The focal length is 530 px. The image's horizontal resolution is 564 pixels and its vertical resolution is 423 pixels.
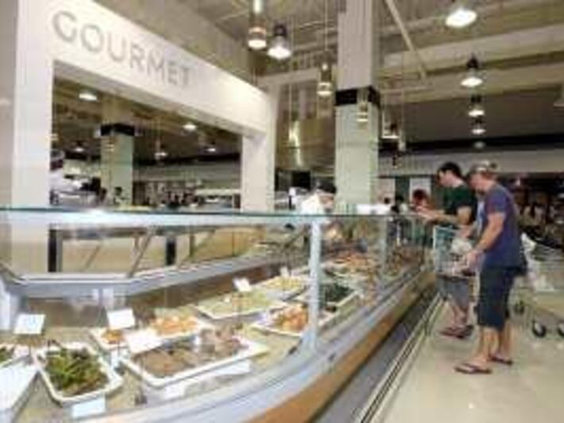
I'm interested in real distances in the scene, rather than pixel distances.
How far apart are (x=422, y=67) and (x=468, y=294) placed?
5270 mm

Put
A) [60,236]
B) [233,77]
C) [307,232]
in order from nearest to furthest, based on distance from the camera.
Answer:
1. [307,232]
2. [60,236]
3. [233,77]

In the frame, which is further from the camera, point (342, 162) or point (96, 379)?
point (342, 162)

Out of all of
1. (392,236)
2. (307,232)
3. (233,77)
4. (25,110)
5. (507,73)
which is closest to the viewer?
(307,232)

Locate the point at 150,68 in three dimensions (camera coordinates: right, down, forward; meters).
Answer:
(-1.58, -1.72, 6.30)

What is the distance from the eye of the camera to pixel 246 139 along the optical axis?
9802mm

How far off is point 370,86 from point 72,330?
22.6 feet

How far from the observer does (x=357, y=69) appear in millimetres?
8599

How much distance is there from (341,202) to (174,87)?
9.69ft

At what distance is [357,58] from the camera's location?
855cm

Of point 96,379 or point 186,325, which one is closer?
point 96,379

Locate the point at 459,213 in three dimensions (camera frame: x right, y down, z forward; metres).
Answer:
(1.78, 0.02, 5.30)

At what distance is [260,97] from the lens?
9.31m

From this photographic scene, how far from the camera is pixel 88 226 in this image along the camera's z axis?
2127 millimetres

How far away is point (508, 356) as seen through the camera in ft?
14.6

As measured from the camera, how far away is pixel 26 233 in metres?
3.46

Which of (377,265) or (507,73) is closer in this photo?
(377,265)

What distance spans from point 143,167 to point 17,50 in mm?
23428

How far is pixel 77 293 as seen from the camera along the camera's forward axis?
305 cm

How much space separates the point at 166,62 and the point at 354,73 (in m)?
3.32

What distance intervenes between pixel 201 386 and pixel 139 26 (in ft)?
17.0

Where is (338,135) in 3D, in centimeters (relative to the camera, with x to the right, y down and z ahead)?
(96, -131, 898)

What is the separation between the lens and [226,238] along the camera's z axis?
3.70 m
